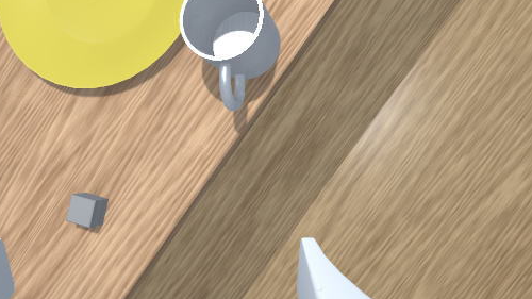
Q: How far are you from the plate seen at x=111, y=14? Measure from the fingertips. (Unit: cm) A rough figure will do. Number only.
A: 43
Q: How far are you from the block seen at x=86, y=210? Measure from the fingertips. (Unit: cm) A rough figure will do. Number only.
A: 37
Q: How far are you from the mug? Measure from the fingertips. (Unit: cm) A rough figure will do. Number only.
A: 37
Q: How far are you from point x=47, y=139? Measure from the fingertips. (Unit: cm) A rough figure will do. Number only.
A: 44
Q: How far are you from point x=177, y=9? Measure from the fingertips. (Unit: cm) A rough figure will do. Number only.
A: 39
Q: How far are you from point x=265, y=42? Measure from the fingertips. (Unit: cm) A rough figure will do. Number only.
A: 30
